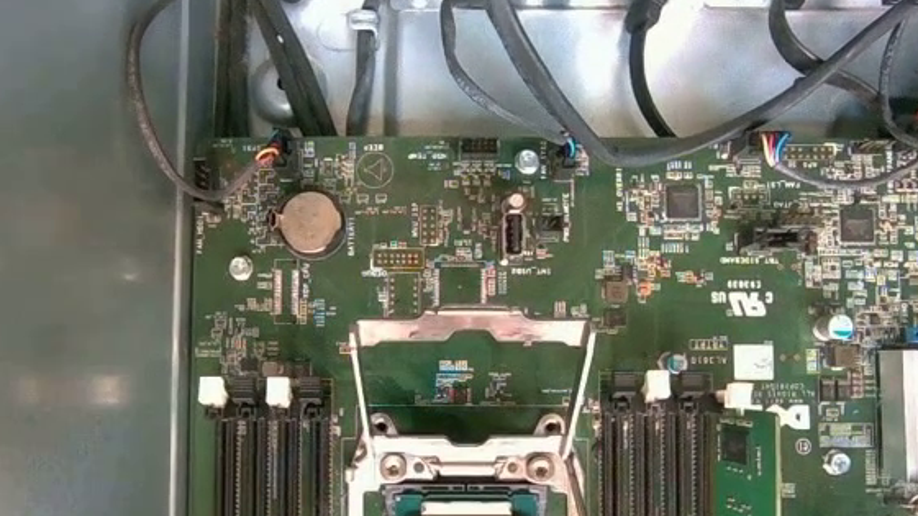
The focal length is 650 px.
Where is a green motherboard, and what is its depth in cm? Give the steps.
Position in the image: (745, 295)
Edges: (192, 418), (910, 430)
Size in the image = √((910 - 192)² + (430 - 418)²) = 718 px
Physical size ≈ 22.7 cm
Depth = focal length · physical size / size in the image = 650 · 22.7 / 718 = 20.6 cm
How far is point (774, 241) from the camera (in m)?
0.209
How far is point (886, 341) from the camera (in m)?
0.212
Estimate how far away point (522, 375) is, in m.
0.212
